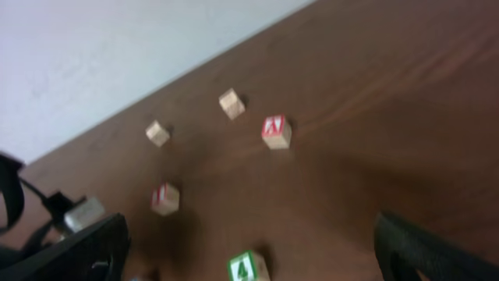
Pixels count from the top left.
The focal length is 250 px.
how much further does the gripper need to advance to be level with the block at column 276, row 129
(in cm)

24.0 centimeters

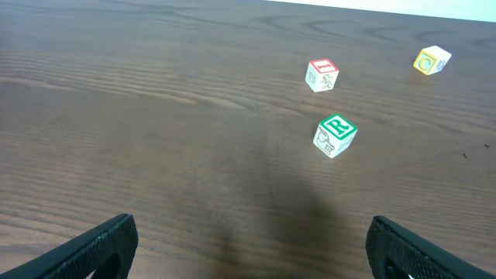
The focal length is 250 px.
how much further does the gripper need to advance to be level with the block at column 432, row 58
(in cm)

31.4 centimeters

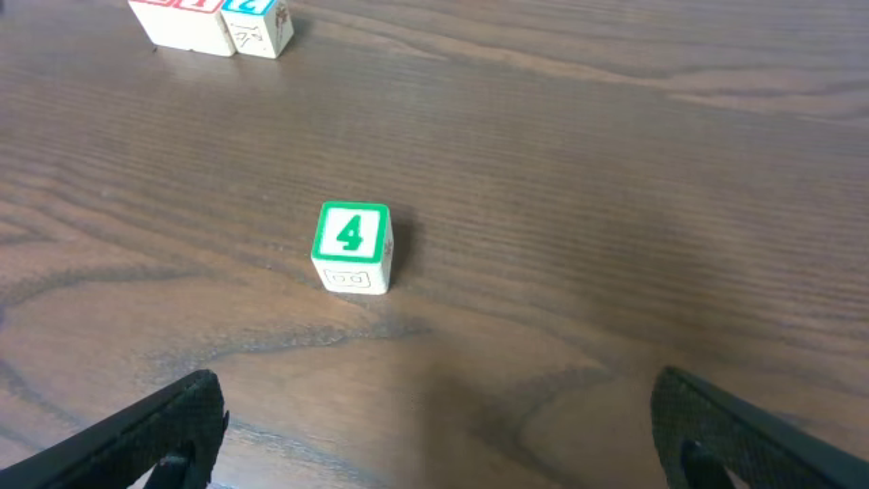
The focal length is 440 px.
how much further does the gripper need to advance to be level with the block at column 350, row 253
(in cm)

9.1 centimeters

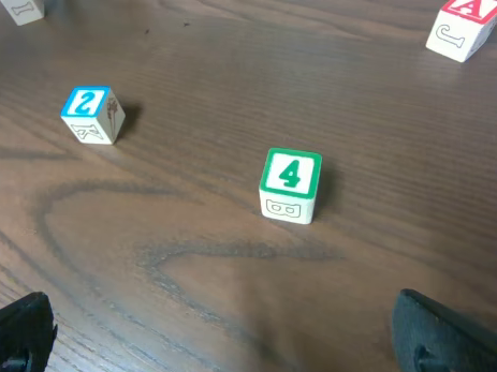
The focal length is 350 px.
how much further does the gripper need to advance to be level with the block at column 290, row 178
(in cm)

10.1 centimeters

